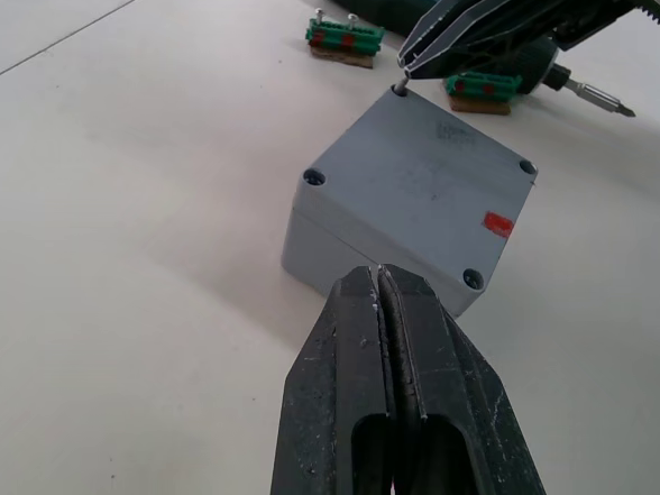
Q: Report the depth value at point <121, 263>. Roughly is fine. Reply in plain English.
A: Its depth is about 0.17 metres.
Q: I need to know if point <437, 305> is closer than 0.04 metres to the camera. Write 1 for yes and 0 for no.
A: 0
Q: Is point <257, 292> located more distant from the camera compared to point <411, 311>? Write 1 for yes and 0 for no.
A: 1
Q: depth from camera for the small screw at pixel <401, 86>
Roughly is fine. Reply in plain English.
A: Maybe 0.17 metres.
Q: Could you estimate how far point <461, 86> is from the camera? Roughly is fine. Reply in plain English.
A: 0.26 metres.
